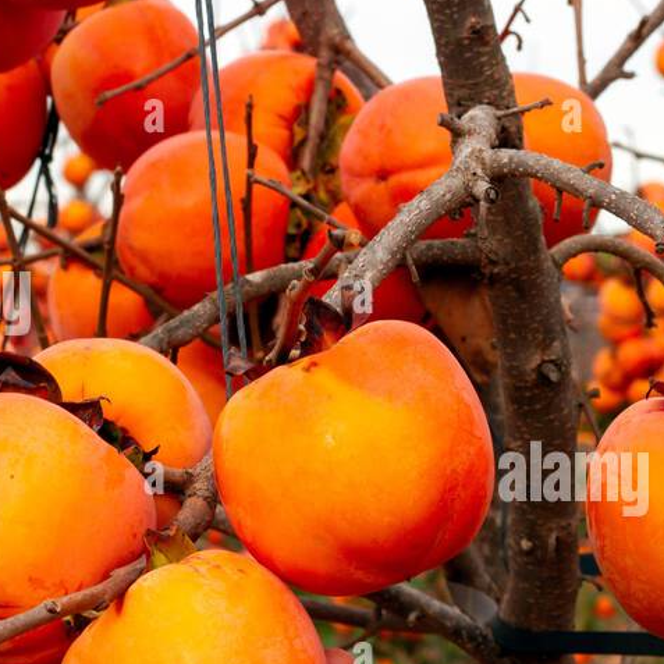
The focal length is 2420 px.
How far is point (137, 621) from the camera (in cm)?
66.2
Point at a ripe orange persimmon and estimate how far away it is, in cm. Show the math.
Location: (357, 461)
Opposite edges: (234, 525), (476, 398)
Apparent size = √((476 - 234)² + (525 - 398)²) = 273 px
Actual size ≈ 7.6 cm
Distance from the camera = focal length · actual size / apparent size = 2420 · 7.6 / 273 = 67.4 cm
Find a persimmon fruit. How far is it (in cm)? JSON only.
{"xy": [6, 522], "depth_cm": 65.8}
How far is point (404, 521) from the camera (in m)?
0.68
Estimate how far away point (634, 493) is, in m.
0.73
